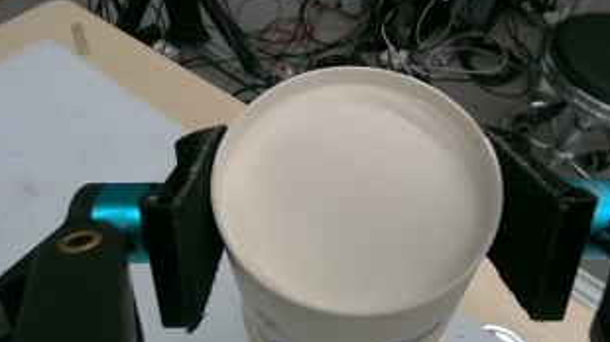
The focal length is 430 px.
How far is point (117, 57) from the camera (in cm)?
48.9
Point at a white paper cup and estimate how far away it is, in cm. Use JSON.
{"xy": [357, 189], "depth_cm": 8.9}
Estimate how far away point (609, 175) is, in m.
1.152
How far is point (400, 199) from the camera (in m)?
0.087
